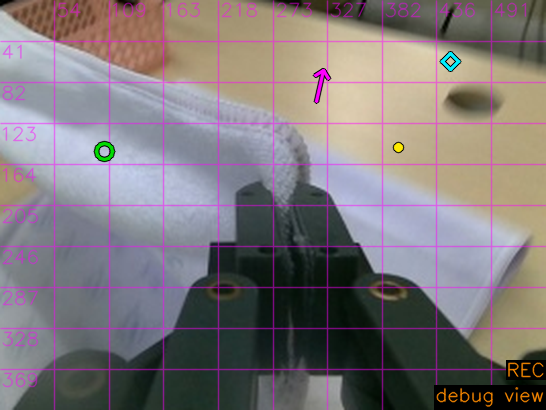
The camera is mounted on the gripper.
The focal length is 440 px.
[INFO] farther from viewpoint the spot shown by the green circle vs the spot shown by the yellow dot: the spot shown by the yellow dot
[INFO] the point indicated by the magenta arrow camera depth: 50.6 cm
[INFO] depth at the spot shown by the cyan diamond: 48.6 cm
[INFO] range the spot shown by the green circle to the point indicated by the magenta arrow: 38.8 cm
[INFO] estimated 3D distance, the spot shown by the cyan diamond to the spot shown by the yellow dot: 15.9 cm
